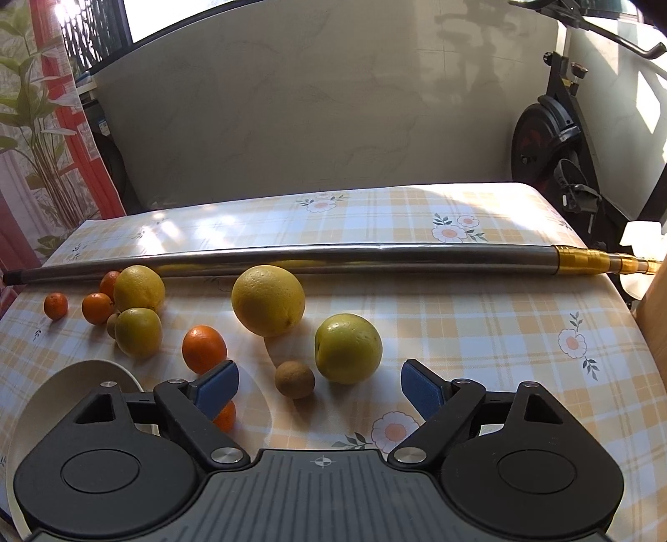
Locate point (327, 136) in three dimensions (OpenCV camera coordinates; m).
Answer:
(0.036, -0.689, 1.262)

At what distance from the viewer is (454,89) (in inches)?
39.64

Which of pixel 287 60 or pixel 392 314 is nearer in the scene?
pixel 392 314

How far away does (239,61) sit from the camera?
1.05 m

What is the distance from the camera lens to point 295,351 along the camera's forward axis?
0.24 metres

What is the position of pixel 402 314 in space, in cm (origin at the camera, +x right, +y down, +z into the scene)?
(6.9, 1.9, 25.1)

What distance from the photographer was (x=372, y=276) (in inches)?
11.33

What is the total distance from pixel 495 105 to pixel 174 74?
1470 millimetres

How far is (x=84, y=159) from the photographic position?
0.76m

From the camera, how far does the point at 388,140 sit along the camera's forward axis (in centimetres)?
123.0

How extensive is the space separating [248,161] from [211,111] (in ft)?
1.05

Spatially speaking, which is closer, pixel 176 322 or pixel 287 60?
pixel 176 322

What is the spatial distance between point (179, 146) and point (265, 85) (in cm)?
56.5

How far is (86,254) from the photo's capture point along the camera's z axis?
1.458 feet

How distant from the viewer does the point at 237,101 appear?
118.6 centimetres

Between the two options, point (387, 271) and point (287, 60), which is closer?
point (387, 271)

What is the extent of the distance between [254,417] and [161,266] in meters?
0.21

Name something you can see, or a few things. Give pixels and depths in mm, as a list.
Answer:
- large yellow citrus (268, 300): 223 mm
- yellow-green fruit (348, 348): 187 mm
- long steel pole (317, 259): 286 mm
- exercise bike (555, 138): 672 mm
- white plate (71, 388): 218 mm
- tangerine (204, 348): 221 mm
